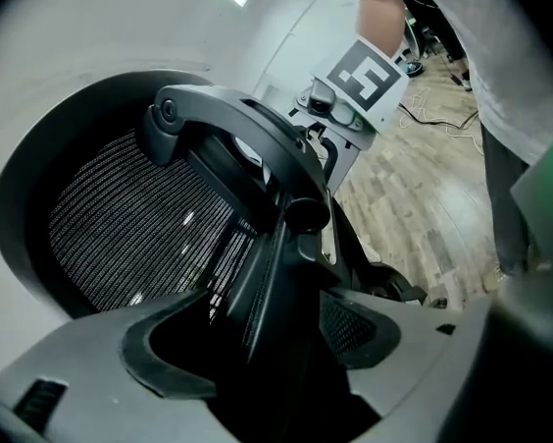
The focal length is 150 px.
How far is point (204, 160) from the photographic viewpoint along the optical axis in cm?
10.0

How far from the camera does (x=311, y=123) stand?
153 mm

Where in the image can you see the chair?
(128, 224)

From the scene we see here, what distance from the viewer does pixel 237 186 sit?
108mm

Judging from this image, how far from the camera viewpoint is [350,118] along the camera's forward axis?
0.132 m
